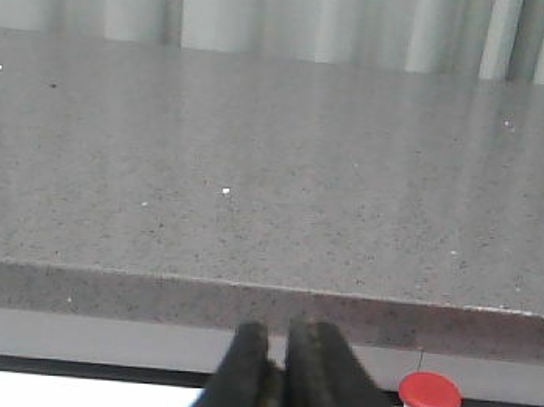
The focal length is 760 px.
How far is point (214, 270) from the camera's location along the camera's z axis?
0.549 m

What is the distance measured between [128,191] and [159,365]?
157 millimetres

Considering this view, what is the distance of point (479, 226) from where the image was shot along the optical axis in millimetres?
647

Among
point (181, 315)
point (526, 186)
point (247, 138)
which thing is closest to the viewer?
point (181, 315)

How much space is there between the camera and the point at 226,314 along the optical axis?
547 millimetres

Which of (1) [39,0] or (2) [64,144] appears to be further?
(1) [39,0]

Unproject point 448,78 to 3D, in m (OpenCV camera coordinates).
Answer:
(0.245, -0.173, 1.056)

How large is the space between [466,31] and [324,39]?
194mm

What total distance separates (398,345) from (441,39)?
59.3 cm

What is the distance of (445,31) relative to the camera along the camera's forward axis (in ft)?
3.360

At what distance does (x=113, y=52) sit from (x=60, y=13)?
0.118 metres

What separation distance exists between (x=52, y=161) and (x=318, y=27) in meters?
0.468

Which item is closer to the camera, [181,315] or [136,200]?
[181,315]

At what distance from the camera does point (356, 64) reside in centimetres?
107.4

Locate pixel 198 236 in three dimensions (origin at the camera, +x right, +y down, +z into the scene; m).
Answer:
(-0.057, 0.025, 0.592)

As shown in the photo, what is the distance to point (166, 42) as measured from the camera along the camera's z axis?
1.107m

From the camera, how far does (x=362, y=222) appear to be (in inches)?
25.05

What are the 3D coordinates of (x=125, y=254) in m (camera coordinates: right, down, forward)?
(-0.107, 0.037, 0.559)

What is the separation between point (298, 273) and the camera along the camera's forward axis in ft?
1.816

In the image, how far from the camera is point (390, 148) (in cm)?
79.8

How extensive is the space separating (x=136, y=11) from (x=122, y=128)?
33.8 cm

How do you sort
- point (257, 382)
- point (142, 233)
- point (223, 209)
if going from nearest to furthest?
1. point (257, 382)
2. point (142, 233)
3. point (223, 209)

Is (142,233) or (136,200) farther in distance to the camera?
(136,200)
